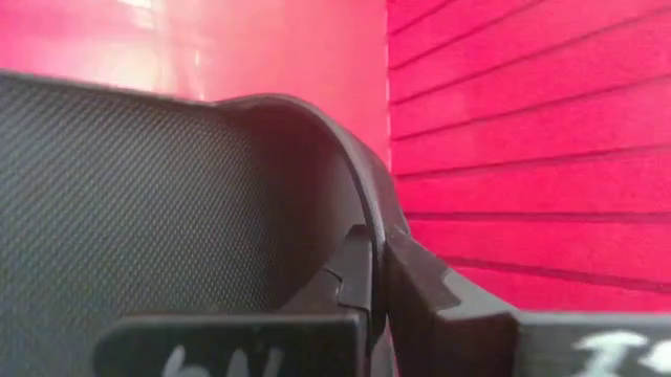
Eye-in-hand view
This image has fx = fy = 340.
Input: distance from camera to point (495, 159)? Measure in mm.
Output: Estimated at 228 mm.
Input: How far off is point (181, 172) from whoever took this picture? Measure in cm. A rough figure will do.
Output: 12 cm from the camera.
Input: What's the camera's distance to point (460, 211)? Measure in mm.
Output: Depth: 249 mm.
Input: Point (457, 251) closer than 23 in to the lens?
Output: yes
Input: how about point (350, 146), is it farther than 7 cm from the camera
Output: yes
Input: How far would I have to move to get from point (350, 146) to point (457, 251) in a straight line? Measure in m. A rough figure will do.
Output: 0.18 m
